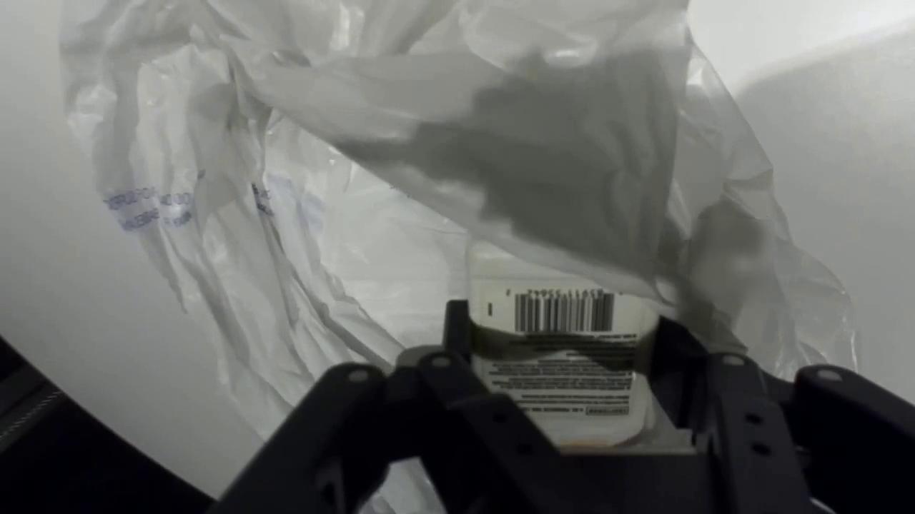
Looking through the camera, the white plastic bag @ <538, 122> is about 153 millimetres away.
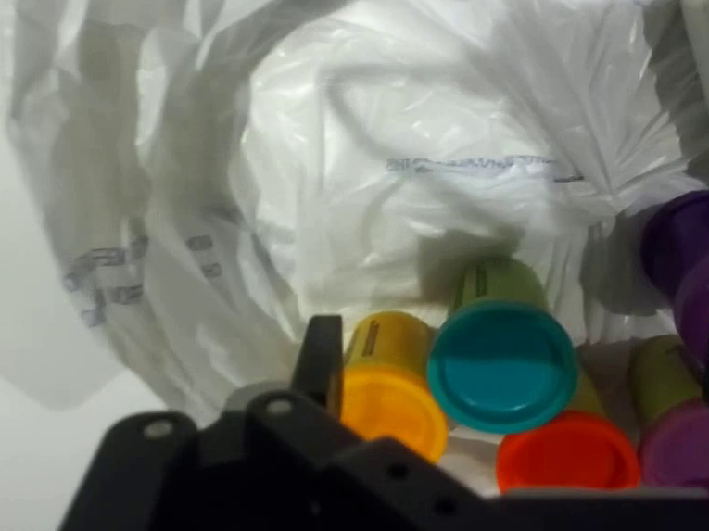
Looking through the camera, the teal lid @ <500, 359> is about 221 millimetres away.
